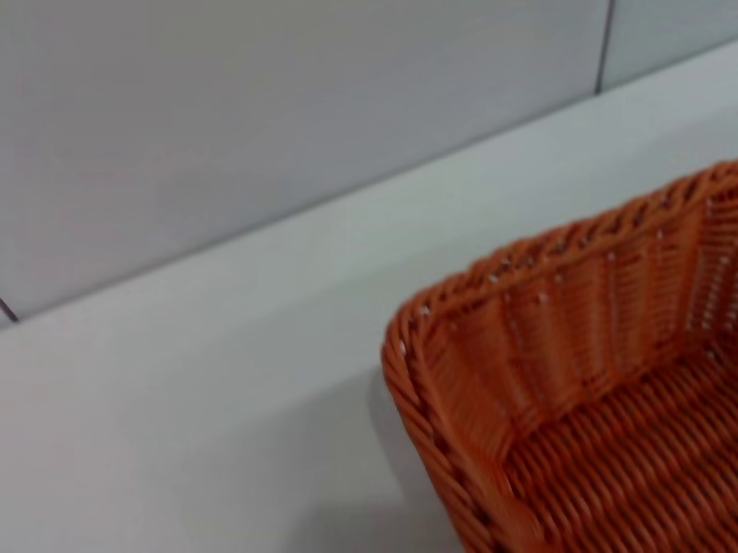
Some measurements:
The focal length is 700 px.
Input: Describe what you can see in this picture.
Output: A woven orange basket sits on a plain white surface next to a pale panelled wall, with only part of the basket in view.
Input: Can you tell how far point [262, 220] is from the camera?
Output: 0.541 m
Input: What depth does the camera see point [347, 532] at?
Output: 0.391 m
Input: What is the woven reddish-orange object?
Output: It is a wicker-style basket.
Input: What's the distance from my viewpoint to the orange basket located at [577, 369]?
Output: 0.398 m
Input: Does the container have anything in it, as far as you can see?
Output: No, the part of it in view is empty.
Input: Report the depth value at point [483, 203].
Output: 0.530 m
